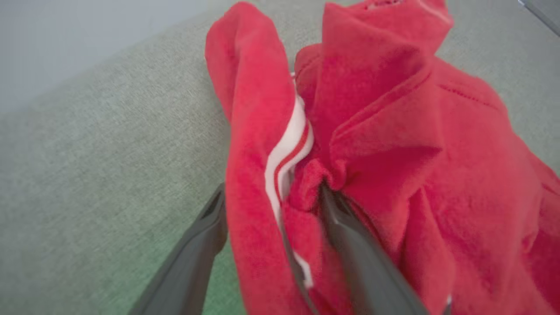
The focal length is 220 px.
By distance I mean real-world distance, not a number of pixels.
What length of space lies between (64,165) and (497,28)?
18.86 inches

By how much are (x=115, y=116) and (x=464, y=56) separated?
32.3 centimetres

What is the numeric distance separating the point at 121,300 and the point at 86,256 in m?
0.029

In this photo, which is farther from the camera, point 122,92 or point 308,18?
point 308,18

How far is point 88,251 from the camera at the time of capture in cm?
10.6

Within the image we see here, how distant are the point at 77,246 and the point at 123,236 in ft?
0.075

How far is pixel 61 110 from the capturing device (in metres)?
0.140

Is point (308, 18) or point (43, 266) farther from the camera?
point (308, 18)

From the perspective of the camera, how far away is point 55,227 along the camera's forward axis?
0.108 m

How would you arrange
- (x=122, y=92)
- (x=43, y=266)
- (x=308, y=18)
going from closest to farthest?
(x=43, y=266) → (x=122, y=92) → (x=308, y=18)

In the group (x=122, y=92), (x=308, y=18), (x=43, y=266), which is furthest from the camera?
(x=308, y=18)

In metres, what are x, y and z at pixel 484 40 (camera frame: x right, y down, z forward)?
(0.251, -0.136, 0.247)

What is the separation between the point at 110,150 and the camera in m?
0.129

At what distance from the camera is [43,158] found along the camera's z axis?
4.90 inches

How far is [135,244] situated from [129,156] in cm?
5.1

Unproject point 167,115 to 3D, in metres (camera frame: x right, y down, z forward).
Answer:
(-0.073, -0.024, 0.143)

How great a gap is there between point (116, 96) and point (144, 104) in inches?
0.88

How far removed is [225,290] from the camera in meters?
0.104

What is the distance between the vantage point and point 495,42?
0.824ft

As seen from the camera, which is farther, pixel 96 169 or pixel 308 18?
pixel 308 18

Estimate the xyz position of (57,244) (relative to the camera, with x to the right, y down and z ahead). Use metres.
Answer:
(-0.113, 0.047, 0.105)

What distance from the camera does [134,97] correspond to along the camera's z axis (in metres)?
0.147

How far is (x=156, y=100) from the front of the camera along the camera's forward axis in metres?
0.147
